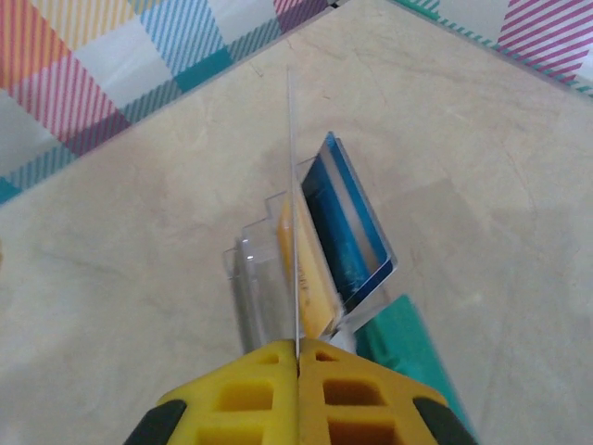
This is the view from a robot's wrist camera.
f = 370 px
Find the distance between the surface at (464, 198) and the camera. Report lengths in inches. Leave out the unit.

11.6

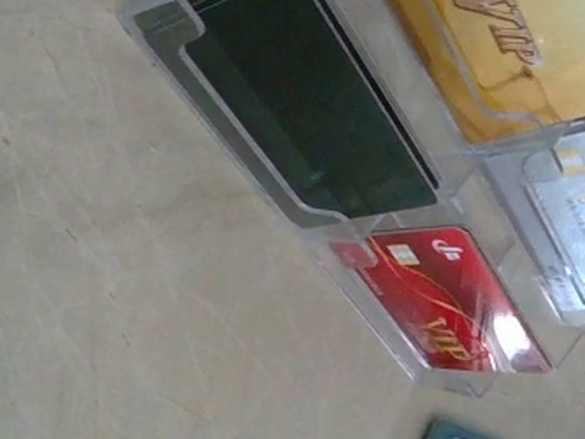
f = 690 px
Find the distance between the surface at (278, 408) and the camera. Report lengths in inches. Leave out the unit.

10.2

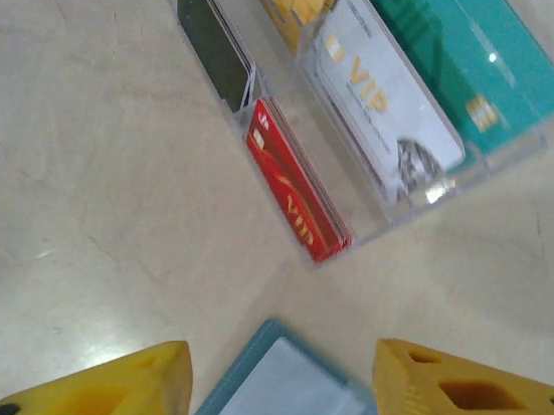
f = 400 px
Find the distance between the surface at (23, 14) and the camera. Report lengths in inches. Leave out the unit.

11.6

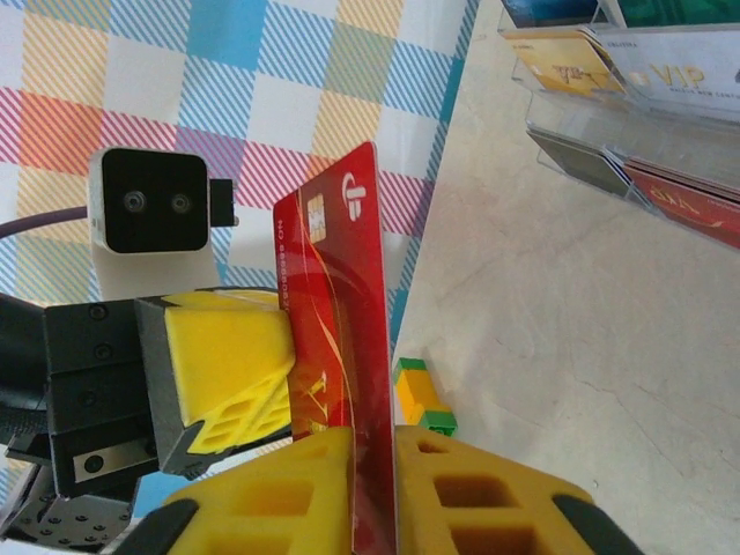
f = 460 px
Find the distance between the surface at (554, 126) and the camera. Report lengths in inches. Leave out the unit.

11.9

